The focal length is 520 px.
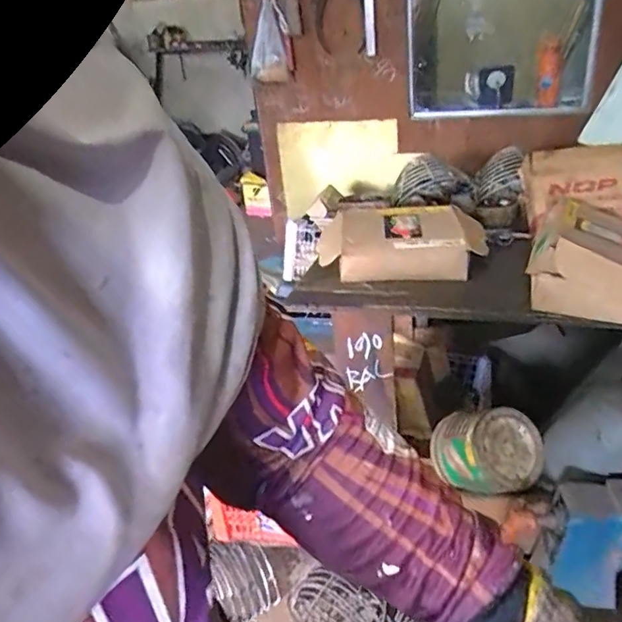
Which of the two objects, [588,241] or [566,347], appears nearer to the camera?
[588,241]

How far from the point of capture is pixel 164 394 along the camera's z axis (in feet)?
0.64

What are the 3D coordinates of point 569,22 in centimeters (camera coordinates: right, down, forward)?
(121.2, -135.3, 227.6)

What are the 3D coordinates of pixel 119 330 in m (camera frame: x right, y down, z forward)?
(-0.068, 0.006, 0.192)

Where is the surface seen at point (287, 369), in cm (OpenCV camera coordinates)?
(-1.3, 3.5, 32.1)

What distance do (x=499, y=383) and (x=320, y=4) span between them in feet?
4.55

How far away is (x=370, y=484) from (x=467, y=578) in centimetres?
8.6

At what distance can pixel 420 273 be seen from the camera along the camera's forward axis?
3.477 feet

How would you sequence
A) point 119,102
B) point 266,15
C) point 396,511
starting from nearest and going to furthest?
1. point 119,102
2. point 396,511
3. point 266,15

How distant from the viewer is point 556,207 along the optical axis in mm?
1076

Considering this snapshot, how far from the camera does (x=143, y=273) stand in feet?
0.66

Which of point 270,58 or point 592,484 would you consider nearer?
point 592,484

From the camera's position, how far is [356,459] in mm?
357

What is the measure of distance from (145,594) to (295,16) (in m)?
1.83

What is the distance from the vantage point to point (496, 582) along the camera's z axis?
0.35 m

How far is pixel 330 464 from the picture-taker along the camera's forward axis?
0.35 m

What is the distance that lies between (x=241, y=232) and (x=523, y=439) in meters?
1.07

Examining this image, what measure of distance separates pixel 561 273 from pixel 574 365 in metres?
0.81

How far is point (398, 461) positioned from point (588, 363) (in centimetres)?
137.2

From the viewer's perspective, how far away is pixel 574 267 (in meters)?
0.84

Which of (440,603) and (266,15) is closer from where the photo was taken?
(440,603)

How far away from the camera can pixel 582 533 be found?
101.8 cm

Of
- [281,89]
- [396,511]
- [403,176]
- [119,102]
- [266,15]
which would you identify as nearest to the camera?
[119,102]
